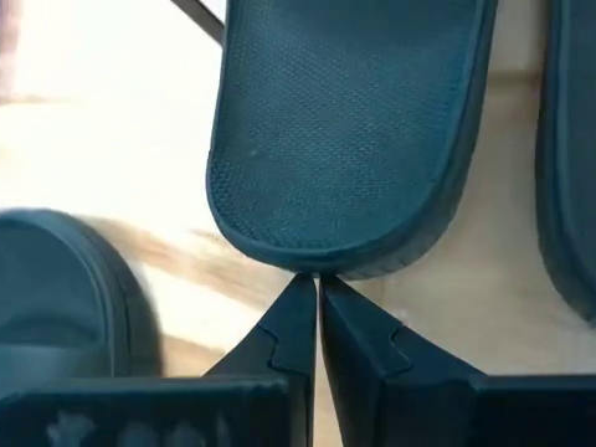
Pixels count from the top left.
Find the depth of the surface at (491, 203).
4.7 in
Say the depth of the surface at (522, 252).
4.5 in
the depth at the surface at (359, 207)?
4.3 in
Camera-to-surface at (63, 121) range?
8.8 in
